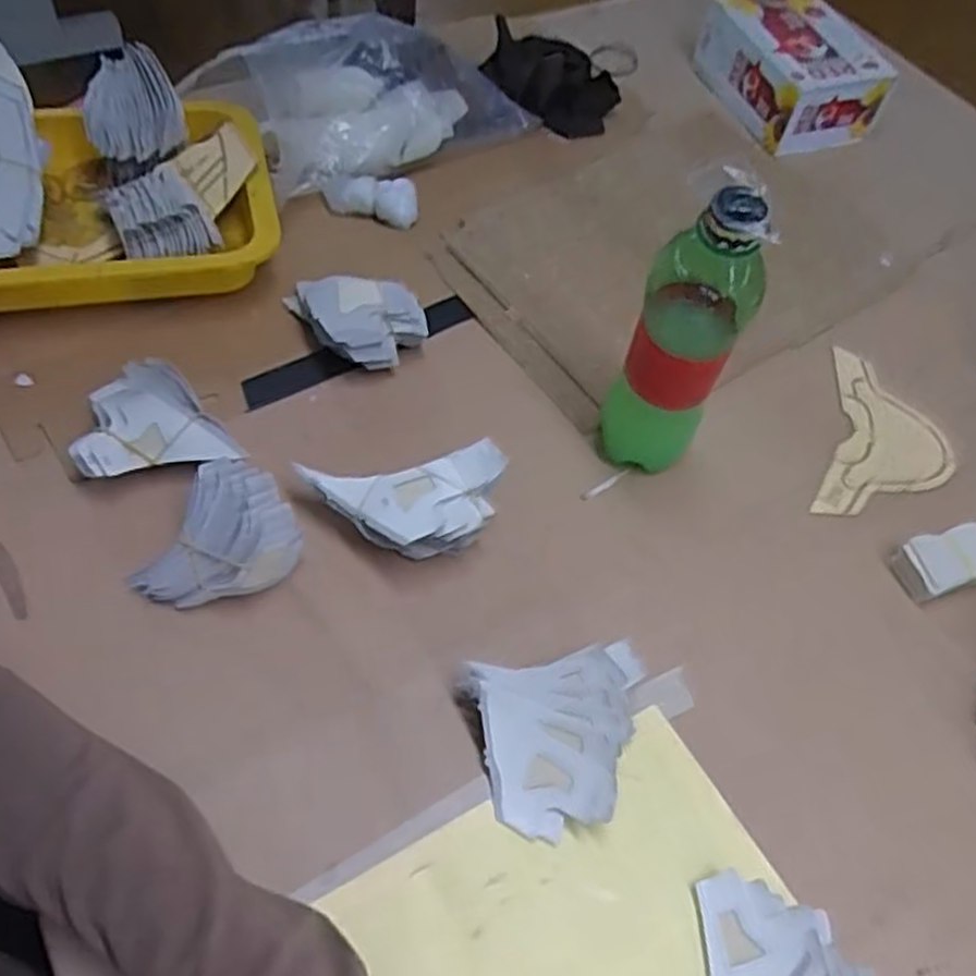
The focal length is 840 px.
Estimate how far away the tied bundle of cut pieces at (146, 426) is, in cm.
52.2
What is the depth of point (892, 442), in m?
0.593
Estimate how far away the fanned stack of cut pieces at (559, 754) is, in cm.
43.6
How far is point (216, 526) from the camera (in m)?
0.443
